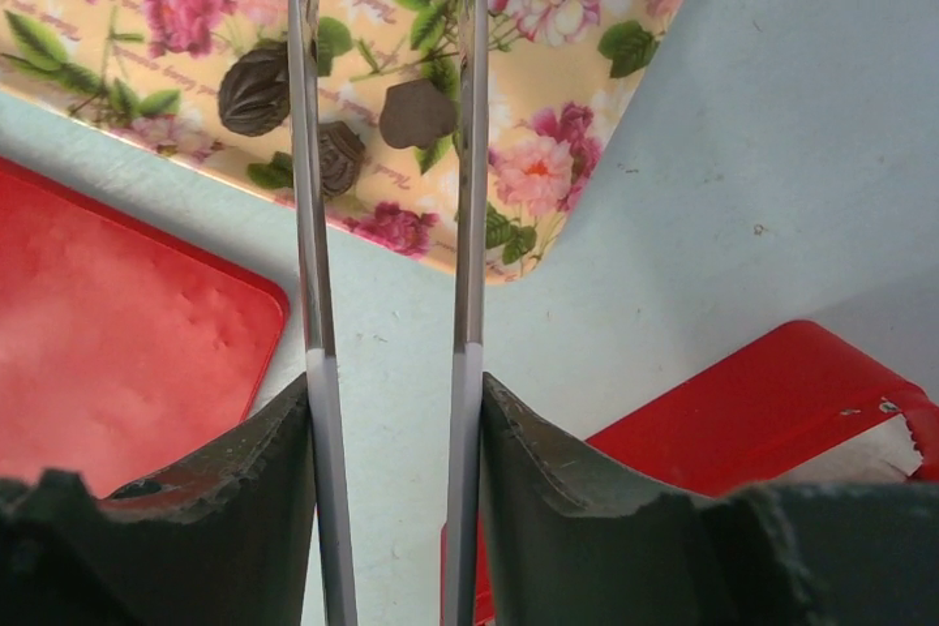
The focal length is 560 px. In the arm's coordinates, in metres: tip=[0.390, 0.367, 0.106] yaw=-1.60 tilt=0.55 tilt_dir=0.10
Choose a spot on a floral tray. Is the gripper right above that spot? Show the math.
Floral tray: at (121, 61)
Spot straight below the gripper: (414, 281)
Error right in the image: about -0.110 m
Error up in the image: about 0.088 m
Image right, in the arm's axes = (cos(yaw), sin(yaw)) = (cos(-1.60), sin(-1.60)) = (-0.029, -1.000)
Image up, in the arm's axes = (-sin(yaw), cos(yaw)) = (1.000, -0.029)
Move = error right * image right + error up * image up = -0.110 * (-0.029, -1.000) + 0.088 * (1.000, -0.029) = (0.091, 0.107) m
Goal = tip + move = (0.390, 0.367) + (0.091, 0.107) = (0.481, 0.474) m
Distance to move = sqrt(0.091^2 + 0.107^2) = 0.140 m
Lined up (within 0.02 m)? 0.140 >= 0.02, so no
